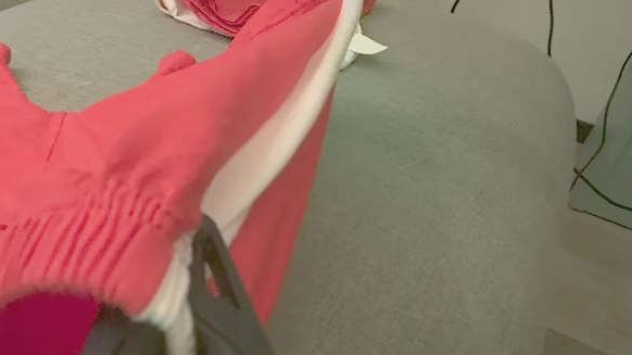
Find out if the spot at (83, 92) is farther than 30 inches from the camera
no
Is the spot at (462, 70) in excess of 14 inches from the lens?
yes
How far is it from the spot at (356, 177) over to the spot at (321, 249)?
2.8 inches
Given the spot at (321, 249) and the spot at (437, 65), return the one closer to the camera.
the spot at (321, 249)
